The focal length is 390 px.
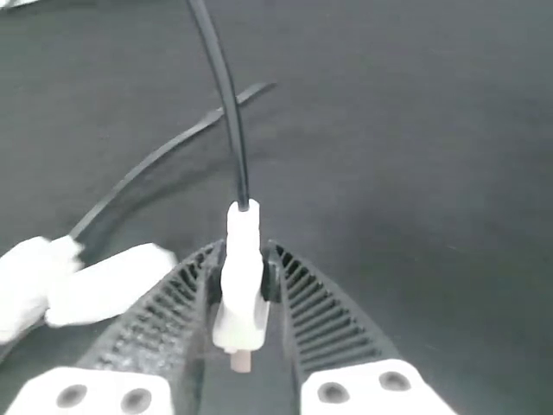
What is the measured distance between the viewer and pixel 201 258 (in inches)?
4.83

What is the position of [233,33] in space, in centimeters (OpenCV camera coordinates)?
(-2.2, -9.9, 23.0)

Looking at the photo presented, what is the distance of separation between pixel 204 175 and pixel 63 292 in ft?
0.28

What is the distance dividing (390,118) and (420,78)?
0.03 m

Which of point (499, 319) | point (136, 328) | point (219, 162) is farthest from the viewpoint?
point (219, 162)

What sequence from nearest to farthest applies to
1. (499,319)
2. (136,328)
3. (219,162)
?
(136,328) → (499,319) → (219,162)

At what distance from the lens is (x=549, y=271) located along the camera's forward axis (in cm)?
18.0

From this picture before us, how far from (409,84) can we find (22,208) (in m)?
0.22

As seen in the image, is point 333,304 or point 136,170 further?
point 136,170

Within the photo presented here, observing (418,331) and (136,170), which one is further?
(136,170)

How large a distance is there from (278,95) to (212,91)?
0.125ft

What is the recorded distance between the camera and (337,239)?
0.19 metres

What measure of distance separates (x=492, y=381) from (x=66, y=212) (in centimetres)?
22.1

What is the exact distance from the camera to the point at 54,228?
0.21 metres

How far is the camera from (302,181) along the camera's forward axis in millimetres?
202

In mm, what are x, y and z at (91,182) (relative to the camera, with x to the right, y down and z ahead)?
(-98, -10, 214)

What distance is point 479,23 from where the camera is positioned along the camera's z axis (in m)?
0.22

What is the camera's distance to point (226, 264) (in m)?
0.12

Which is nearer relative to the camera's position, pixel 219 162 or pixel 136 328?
pixel 136 328

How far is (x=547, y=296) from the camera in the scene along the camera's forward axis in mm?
177

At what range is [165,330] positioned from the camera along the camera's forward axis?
91 millimetres

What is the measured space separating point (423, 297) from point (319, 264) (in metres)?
0.05

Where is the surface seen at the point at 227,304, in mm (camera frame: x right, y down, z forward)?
(-13, 31, 118)
